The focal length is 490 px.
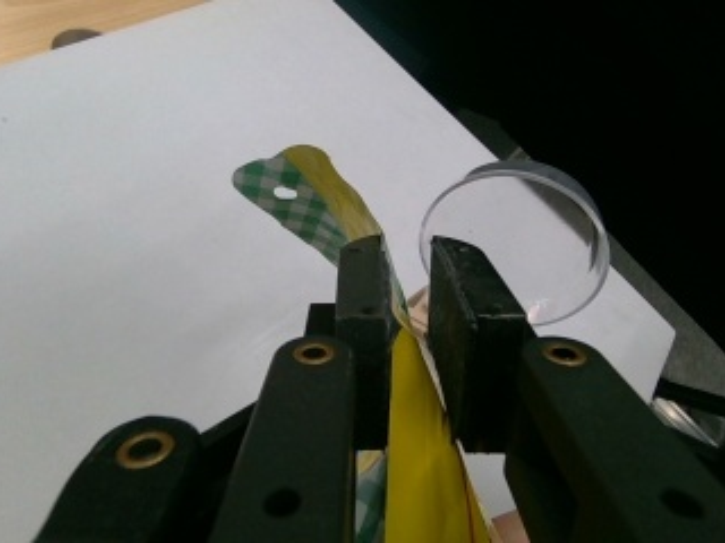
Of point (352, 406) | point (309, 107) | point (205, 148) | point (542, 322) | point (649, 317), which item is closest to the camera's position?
point (352, 406)

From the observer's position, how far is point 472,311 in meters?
0.080

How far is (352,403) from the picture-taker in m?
0.065

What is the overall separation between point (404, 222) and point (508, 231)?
0.185 m

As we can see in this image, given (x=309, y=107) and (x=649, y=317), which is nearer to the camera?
(x=309, y=107)

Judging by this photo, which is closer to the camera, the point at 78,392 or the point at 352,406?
the point at 352,406

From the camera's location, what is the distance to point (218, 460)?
0.066 meters

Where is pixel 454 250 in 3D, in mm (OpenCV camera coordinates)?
(20, -5, 108)

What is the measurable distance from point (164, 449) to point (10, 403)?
23.9 cm

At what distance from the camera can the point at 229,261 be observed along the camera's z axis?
320 millimetres

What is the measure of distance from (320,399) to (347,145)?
362 mm

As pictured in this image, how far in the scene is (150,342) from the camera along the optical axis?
27.9 cm

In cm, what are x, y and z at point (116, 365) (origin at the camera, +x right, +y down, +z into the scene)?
(-13.4, 5.1, 26.6)

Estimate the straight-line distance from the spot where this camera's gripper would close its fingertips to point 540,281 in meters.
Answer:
0.126

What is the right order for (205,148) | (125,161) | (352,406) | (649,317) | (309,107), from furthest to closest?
(649,317), (309,107), (205,148), (125,161), (352,406)

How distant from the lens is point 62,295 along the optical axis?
271mm

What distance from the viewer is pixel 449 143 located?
458 millimetres

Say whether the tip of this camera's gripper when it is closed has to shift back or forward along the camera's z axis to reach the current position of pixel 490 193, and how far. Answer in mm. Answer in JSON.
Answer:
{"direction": "forward", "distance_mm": 91}

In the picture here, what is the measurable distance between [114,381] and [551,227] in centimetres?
23.3

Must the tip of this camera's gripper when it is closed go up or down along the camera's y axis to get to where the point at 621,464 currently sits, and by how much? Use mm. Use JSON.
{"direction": "down", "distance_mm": 19}

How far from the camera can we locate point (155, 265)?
0.982 ft

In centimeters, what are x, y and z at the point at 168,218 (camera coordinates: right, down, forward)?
(-12.5, -3.4, 31.6)

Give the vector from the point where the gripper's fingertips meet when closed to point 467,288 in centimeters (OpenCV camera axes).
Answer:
(1.0, 0.1, -2.4)

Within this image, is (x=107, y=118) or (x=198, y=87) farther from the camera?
(x=198, y=87)

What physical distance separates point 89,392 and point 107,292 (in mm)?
57

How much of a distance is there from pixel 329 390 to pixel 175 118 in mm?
339

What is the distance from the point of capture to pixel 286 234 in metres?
0.346
